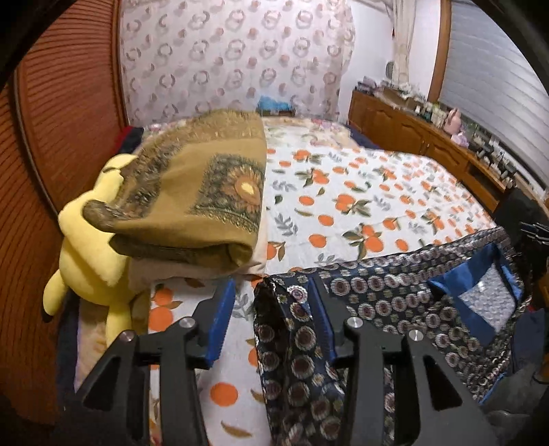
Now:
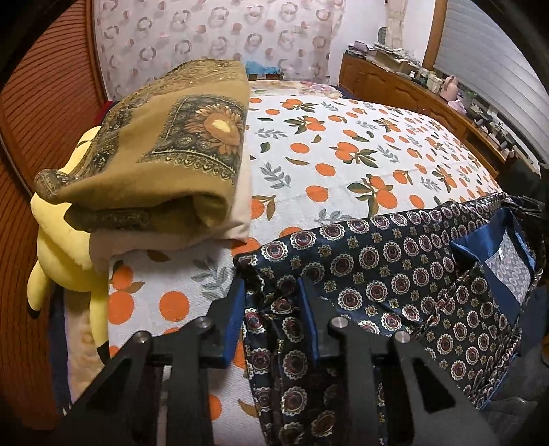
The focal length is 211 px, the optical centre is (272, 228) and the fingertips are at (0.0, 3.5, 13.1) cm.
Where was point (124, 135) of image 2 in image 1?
[165, 182]
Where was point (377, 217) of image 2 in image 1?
[363, 260]
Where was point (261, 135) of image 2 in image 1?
[275, 187]
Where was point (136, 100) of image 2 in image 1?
[170, 146]
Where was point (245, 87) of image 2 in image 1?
[263, 145]
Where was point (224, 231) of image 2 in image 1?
[247, 268]
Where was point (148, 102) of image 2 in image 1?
[182, 151]
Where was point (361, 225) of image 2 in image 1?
[351, 264]
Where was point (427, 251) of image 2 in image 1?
[405, 285]
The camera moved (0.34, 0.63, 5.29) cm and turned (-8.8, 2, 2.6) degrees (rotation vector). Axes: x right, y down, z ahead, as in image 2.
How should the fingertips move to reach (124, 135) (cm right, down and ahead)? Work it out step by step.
In image 1: (165, 182)
Lens distortion: too large to triangulate
Depth: about 14.0 cm
Right of the camera: about -13.1 cm
Down from the camera: about -8.2 cm
Offset = (right, down, depth) - fingertips = (-13.1, -8.2, 14.0) - (0.0, 3.5, 13.1) = (-13.1, -11.7, 0.9) cm
Would the fingertips close on that exact spot? no
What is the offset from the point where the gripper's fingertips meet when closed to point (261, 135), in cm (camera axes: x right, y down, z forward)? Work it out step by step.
In image 1: (275, 187)
Lens distortion: too large to triangulate
Depth: about 22.3 cm
Right of the camera: about -1.2 cm
Down from the camera: about -10.5 cm
Offset = (right, down, depth) - fingertips = (-1.2, -10.5, 22.3) - (0.0, 3.5, 13.1) = (-1.2, -14.0, 9.2) cm
Would the fingertips close on that exact spot? no
